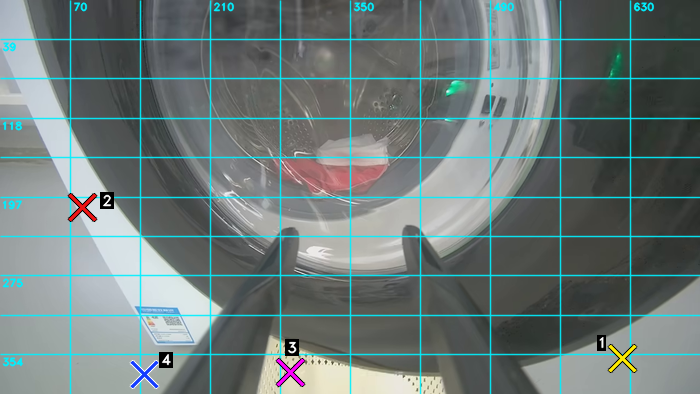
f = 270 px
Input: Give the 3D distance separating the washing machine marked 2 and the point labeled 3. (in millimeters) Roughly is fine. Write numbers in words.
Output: three hundred eighty-four millimetres
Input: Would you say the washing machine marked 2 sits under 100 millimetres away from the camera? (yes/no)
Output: no
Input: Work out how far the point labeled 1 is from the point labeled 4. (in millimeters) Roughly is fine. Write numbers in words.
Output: nine hundred thirteen millimetres
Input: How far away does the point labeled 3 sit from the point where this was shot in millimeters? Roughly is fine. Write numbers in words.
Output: four hundred forty millimetres
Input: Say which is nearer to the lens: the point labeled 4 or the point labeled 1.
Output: the point labeled 4
